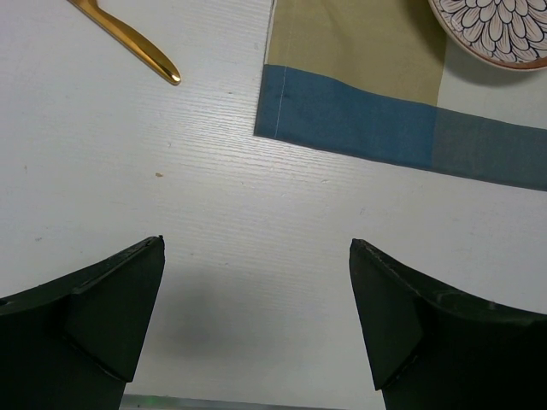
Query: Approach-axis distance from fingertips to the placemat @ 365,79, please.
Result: 0.226 m
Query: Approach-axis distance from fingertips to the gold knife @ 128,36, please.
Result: 0.228 m
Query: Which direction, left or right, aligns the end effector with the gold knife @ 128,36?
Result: left
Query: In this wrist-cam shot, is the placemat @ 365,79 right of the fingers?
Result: yes
